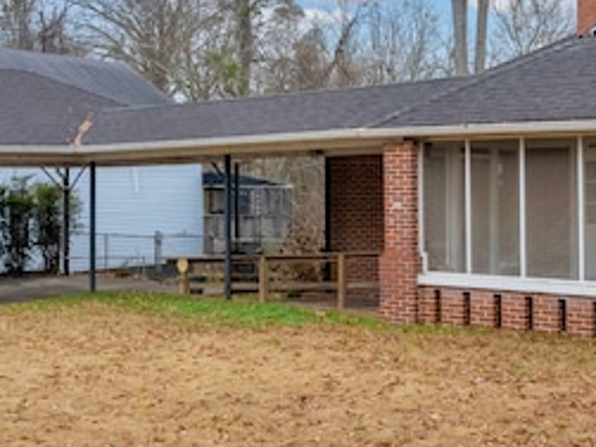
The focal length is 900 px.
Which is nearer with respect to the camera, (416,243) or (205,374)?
(205,374)

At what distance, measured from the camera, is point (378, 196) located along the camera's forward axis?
1623 cm

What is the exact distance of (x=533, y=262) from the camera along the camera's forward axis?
1086 centimetres

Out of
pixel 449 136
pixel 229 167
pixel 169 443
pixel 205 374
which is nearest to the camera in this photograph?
pixel 169 443

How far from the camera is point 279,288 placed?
561 inches

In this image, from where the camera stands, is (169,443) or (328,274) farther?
(328,274)

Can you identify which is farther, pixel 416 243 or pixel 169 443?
pixel 416 243

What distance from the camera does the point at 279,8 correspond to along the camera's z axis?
28150mm

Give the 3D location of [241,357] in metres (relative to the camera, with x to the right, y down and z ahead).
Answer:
(-0.58, 1.42, 9.79)

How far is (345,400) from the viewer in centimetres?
764

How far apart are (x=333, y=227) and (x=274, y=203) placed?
7.81m

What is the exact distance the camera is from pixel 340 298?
13.7 m

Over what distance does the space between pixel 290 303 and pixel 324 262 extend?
6.48 ft

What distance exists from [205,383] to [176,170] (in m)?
15.1

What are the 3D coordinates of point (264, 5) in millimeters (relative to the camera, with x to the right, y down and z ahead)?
(-1005, -6822, 28188)

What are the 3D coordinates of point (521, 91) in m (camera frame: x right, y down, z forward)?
(2.86, -1.69, 11.28)

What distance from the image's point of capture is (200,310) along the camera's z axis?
1362 cm

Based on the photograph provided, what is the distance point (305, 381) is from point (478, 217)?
155 inches

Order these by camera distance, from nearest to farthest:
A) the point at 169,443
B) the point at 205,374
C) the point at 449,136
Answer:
the point at 169,443 → the point at 205,374 → the point at 449,136

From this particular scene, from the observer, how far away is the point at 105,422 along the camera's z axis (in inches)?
281

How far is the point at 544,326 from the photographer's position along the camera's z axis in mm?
10712

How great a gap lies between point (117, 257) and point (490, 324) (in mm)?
12540

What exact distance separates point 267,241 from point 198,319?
8904 millimetres
